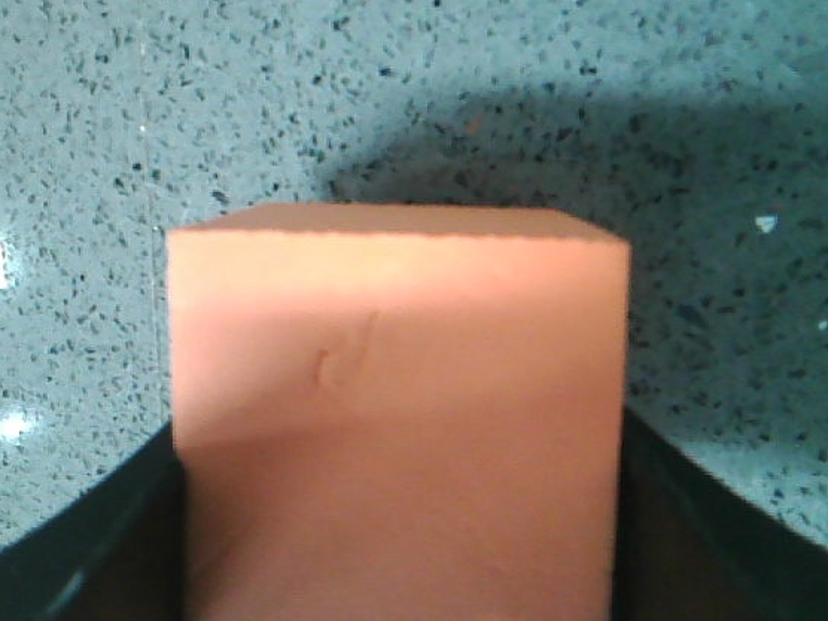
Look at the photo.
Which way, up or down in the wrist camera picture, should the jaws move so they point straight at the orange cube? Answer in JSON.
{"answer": "up"}
